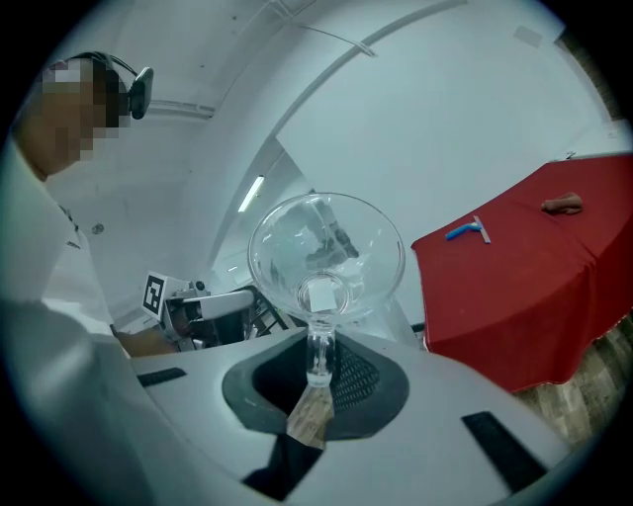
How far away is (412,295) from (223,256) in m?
4.423

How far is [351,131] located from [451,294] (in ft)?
3.601

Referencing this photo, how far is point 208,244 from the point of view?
2.354 meters

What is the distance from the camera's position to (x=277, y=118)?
3.367 ft

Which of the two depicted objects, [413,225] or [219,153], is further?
[219,153]

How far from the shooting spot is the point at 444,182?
690mm

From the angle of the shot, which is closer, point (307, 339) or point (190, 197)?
point (307, 339)

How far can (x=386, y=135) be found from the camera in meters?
0.759

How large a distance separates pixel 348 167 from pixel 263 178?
2427 mm

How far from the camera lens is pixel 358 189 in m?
0.976

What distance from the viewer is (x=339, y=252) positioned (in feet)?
0.398

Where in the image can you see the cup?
(325, 256)

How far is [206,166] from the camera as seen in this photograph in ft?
5.566

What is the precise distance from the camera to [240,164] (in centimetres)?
138.5

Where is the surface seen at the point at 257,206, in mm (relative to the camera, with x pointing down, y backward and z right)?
(-1267, -3707, -1663)

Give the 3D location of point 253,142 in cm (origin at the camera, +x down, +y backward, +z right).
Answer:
(-111.3, -122.3, -66.6)

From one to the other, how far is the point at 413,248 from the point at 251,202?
3.802 meters

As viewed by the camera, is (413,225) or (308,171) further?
(308,171)
